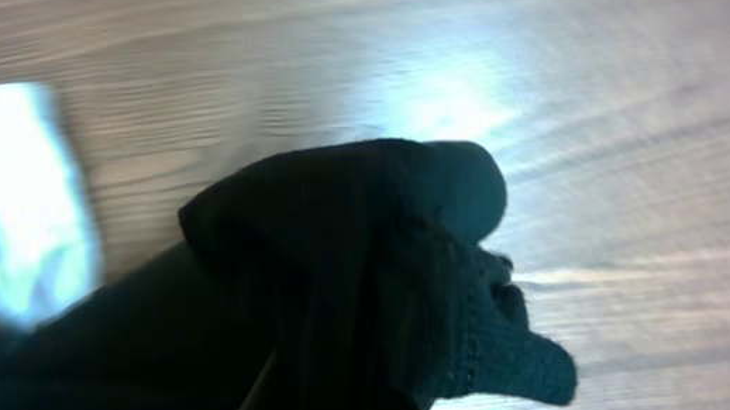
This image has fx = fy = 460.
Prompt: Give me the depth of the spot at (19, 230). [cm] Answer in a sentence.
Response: The spot at (19, 230) sits 26.9 centimetres from the camera.

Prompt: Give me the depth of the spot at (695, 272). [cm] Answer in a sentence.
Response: The spot at (695, 272) sits 35.3 centimetres from the camera.

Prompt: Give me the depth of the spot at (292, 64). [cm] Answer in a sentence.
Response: The spot at (292, 64) sits 33.0 centimetres from the camera.

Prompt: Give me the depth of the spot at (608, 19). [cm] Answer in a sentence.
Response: The spot at (608, 19) sits 34.0 centimetres from the camera.

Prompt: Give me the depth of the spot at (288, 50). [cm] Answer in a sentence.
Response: The spot at (288, 50) sits 32.9 centimetres from the camera.

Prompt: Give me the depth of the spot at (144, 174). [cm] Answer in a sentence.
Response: The spot at (144, 174) sits 32.8 centimetres from the camera.

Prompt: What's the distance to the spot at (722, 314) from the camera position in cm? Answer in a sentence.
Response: The depth at the spot at (722, 314) is 35.5 centimetres.

